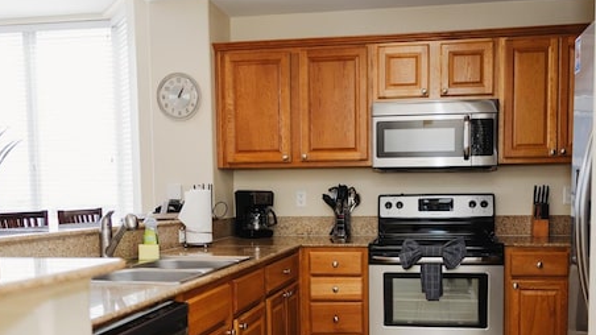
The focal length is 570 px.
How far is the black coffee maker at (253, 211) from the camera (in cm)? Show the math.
Opposite edges: (255, 190), (255, 238)
Real span: about 32.3 cm
Span in the image = 238 - 190 = 48 px
Distance = focal length * real span / span in the image = 570 * 32.3 / 48 = 383.6 cm
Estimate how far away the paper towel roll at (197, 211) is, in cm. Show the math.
Opposite edges: (195, 185), (197, 245)
Real span: about 33.2 cm
Span in the image = sqrt((197 - 195)^2 + (245 - 185)^2) = 60 px
Distance = focal length * real span / span in the image = 570 * 33.2 / 60 = 315.4 cm
